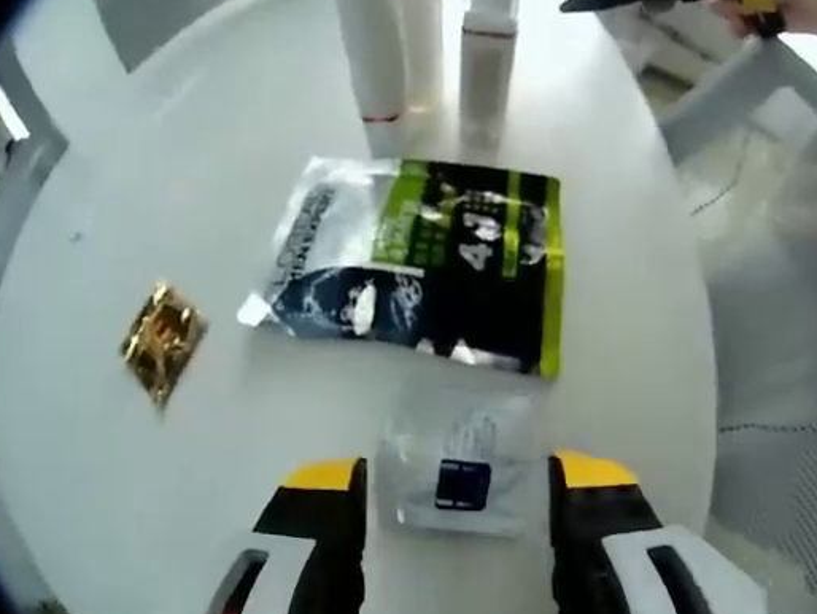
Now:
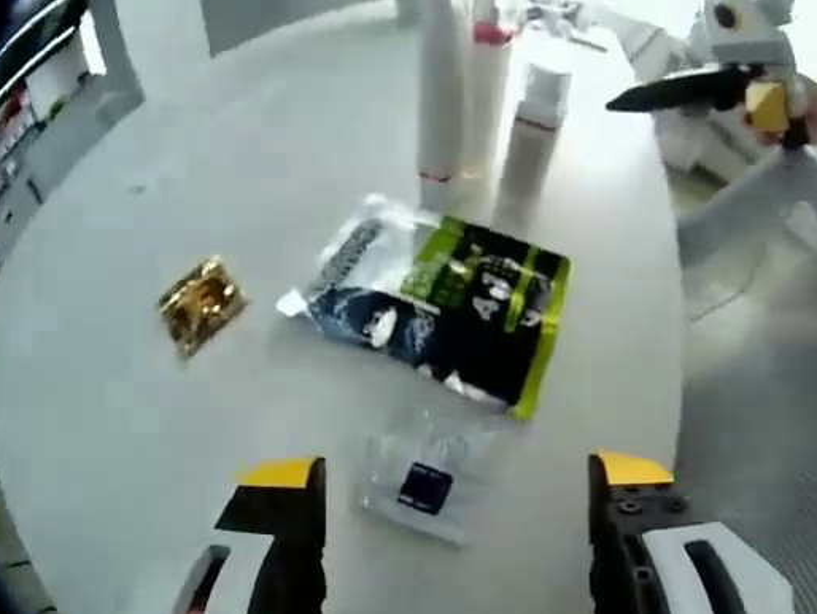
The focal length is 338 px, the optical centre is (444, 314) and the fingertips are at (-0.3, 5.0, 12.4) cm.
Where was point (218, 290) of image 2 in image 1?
[174, 319]
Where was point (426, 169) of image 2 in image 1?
[371, 112]
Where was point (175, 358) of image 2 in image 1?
[151, 409]
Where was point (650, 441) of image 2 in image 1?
[686, 376]
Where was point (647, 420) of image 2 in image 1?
[680, 351]
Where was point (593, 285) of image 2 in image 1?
[590, 203]
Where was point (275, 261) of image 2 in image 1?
[228, 269]
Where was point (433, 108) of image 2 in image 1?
[365, 43]
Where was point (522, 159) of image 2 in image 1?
[478, 77]
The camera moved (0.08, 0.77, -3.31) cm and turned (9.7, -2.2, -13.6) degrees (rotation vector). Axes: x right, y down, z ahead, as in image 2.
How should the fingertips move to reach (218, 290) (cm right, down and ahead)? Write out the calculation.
In image 1: (174, 319)
Lens distortion: too large to triangulate
Depth ≈ 19.7 cm
Right of the camera ≈ -15.9 cm
Down from the camera ≈ -1.7 cm
Offset = (right, down, depth) − fingertips = (-15.9, -1.7, 19.7) − (-0.3, 5.0, 12.4) = (-15.6, -6.7, 7.3) cm
If I closed now, would that point be between the fingertips? no
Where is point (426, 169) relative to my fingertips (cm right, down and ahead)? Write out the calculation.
In image 1: (371, 112)
Lens distortion: too large to triangulate
Depth ≈ 21.0 cm
Right of the camera ≈ -1.2 cm
Down from the camera ≈ -9.6 cm
Offset = (right, down, depth) − fingertips = (-1.2, -9.6, 21.0) − (-0.3, 5.0, 12.4) = (-0.9, -14.6, 8.6) cm
If I closed now, would that point be between the fingertips? no
